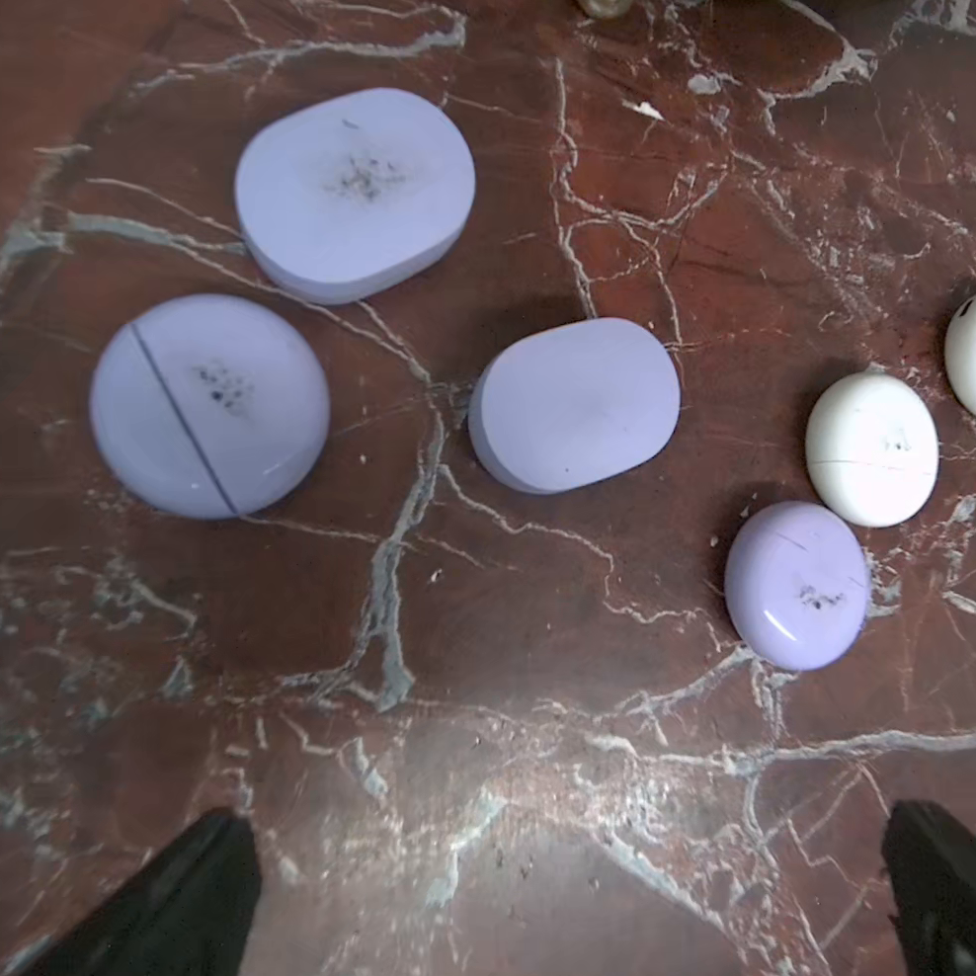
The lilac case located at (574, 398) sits 17.6 cm from the camera.
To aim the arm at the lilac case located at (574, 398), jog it 0.1 cm right and 2.1 cm up.
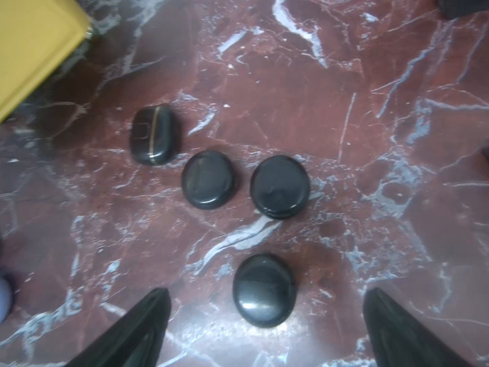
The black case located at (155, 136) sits 18.5 cm from the camera.
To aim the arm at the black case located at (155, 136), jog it 10.0 cm left and 3.8 cm up.
